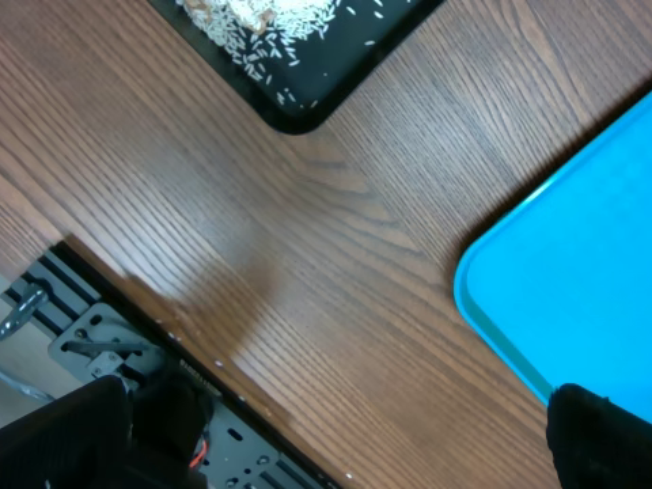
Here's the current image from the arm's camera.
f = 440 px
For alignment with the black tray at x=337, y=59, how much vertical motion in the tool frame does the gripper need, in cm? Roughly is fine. 5 cm up in the tool frame.
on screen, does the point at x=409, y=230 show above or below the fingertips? The point at x=409, y=230 appears above the fingertips in the picture.
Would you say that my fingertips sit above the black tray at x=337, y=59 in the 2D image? No.
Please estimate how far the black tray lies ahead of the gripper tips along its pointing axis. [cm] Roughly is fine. About 26 cm.
